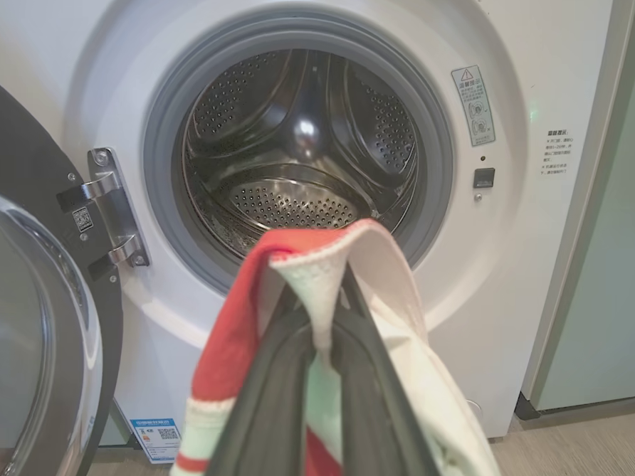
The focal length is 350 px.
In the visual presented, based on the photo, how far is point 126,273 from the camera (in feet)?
1.416

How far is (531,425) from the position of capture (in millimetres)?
625

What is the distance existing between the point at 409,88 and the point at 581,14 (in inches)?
6.37

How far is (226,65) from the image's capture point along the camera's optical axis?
0.329 m

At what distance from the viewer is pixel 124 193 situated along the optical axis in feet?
1.276

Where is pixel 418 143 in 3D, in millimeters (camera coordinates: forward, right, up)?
(360, 106, 99)

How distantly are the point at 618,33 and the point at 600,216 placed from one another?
0.194 metres

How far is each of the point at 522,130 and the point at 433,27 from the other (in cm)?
13.5

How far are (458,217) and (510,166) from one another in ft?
0.256

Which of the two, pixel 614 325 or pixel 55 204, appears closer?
pixel 55 204

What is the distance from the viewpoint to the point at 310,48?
0.321m

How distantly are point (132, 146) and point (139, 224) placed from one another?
0.294 ft

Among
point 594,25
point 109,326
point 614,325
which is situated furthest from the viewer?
point 614,325

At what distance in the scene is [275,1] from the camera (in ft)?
0.985

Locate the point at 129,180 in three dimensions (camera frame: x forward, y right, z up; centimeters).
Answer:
(38.2, -20.2, 6.2)

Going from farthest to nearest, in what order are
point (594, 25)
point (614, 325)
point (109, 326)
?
point (614, 325) → point (109, 326) → point (594, 25)

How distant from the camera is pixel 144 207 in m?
0.396

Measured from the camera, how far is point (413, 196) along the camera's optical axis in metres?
0.400

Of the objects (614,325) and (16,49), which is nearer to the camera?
(16,49)

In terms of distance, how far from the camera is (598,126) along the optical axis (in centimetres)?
35.4

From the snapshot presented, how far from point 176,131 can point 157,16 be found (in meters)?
0.103

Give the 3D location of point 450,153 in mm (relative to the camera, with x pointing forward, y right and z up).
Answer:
(362, 140, 90)
